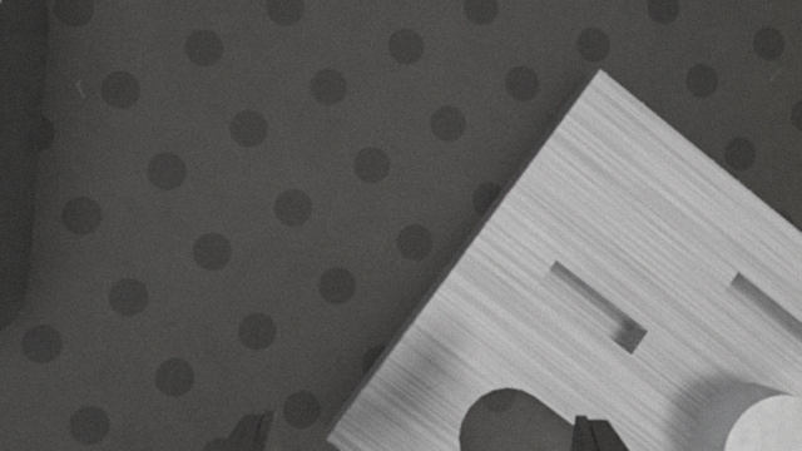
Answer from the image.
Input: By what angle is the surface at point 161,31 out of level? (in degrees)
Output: 0
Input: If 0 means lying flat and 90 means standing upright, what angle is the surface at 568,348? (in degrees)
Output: 0
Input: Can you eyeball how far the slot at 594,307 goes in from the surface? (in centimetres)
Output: 1
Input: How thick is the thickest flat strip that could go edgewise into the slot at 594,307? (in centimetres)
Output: 1
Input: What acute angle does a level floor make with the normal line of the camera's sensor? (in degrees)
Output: 83
